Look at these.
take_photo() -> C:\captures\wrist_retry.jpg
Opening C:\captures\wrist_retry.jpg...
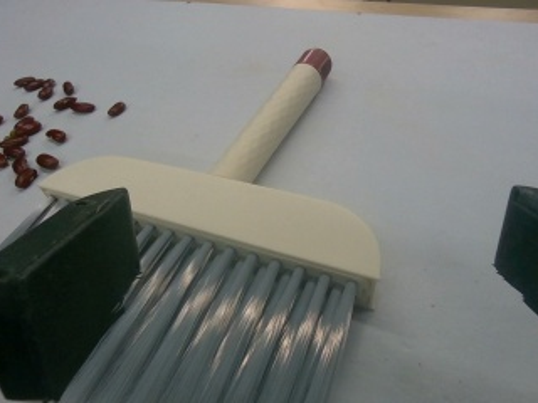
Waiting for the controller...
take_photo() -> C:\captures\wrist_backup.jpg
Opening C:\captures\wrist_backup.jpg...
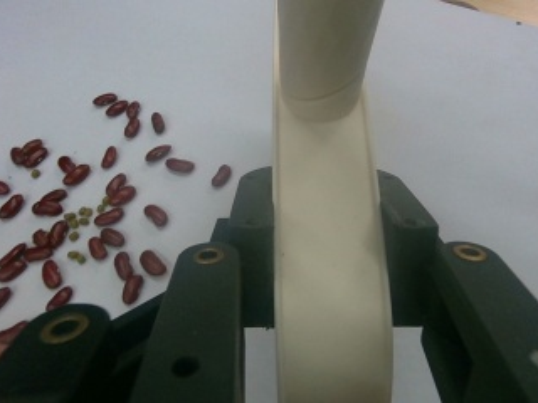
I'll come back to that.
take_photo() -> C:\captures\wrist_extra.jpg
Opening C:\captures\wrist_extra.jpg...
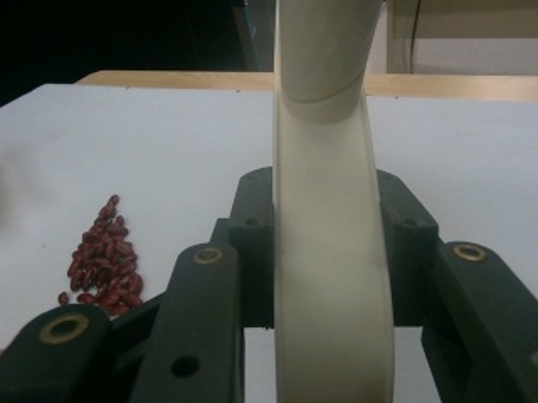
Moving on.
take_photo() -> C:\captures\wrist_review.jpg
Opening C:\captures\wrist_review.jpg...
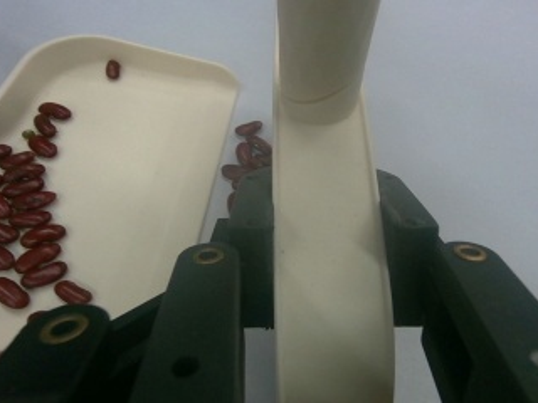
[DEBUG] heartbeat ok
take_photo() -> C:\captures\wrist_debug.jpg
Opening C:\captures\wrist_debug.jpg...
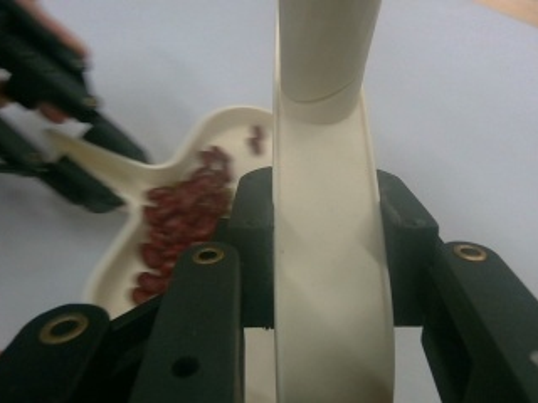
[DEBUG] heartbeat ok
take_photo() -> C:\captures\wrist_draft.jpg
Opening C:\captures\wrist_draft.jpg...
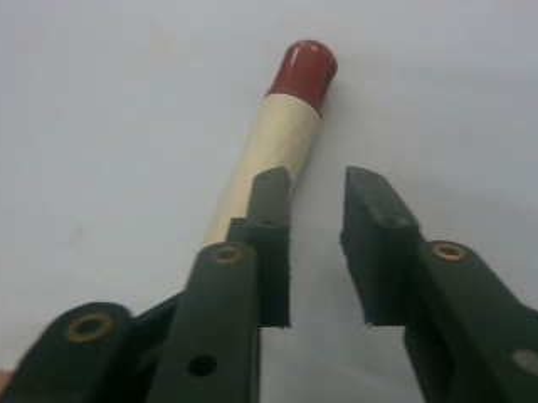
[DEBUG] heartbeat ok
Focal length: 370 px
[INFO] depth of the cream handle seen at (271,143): 11.4 centimeters
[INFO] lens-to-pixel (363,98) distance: 14.9 centimeters
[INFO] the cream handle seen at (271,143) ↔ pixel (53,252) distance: 10.1 centimeters
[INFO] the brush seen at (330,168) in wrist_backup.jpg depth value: 9.0 centimeters
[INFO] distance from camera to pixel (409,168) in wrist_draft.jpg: 13.4 centimeters
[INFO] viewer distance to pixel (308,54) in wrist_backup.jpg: 8.2 centimeters
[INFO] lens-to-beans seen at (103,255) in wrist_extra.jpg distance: 28.6 centimeters
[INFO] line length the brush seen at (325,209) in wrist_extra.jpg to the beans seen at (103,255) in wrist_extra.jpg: 24.7 centimeters
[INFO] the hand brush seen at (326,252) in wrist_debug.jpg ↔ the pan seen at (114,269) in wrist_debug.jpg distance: 14.6 centimeters
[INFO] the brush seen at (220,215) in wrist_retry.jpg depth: 15.2 centimeters
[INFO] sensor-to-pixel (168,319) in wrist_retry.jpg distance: 13.5 centimeters
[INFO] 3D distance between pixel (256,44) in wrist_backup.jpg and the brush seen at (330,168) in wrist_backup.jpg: 21.7 centimeters
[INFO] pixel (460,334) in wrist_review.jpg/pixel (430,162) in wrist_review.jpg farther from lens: Pixel (430,162) in wrist_review.jpg
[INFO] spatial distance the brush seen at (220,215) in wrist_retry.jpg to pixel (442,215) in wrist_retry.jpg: 10.1 centimeters
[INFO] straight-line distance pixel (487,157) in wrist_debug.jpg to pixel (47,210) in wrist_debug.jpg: 29.5 centimeters
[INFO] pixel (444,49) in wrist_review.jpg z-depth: 25.3 centimeters
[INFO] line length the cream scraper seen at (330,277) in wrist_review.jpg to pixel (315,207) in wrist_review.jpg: 1.7 centimeters
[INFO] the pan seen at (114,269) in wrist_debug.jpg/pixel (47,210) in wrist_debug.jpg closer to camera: The pan seen at (114,269) in wrist_debug.jpg
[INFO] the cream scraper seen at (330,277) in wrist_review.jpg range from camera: 7.8 centimeters
